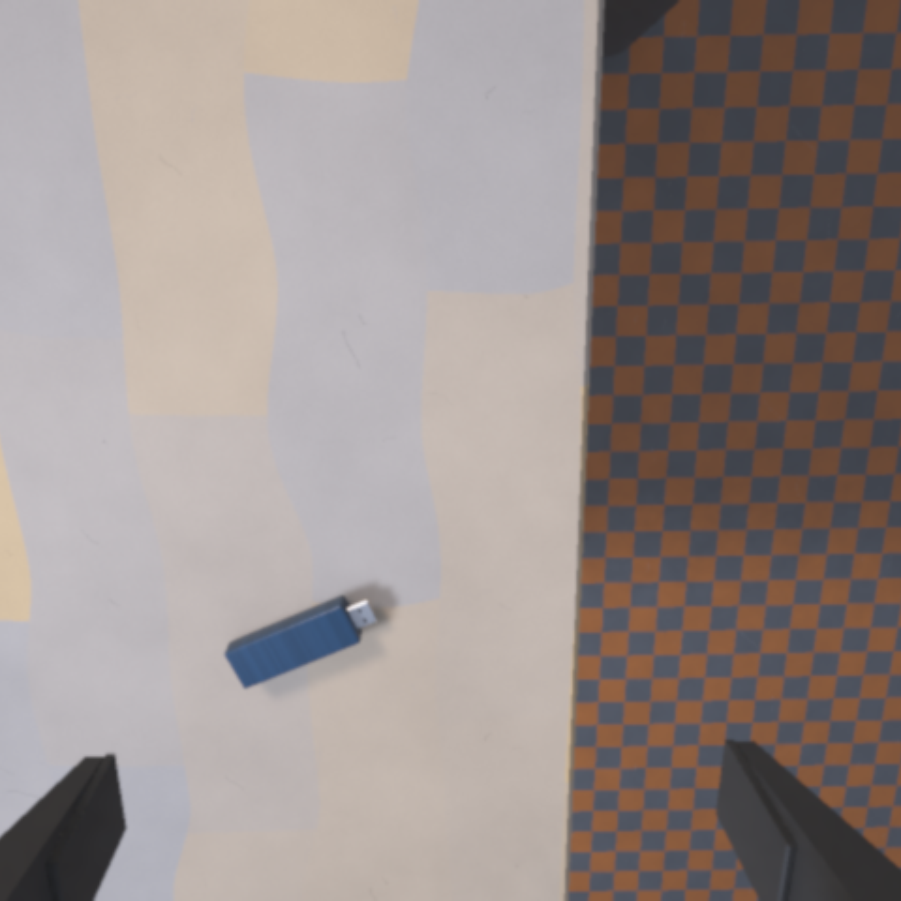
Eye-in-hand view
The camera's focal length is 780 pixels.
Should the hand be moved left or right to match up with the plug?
left
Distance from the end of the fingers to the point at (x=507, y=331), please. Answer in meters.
0.129 m
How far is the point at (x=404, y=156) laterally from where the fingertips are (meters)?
0.003 m left
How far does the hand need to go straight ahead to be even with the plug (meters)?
0.101 m
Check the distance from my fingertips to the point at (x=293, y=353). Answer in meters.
0.130 m
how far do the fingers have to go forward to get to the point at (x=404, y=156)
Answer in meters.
0.112 m
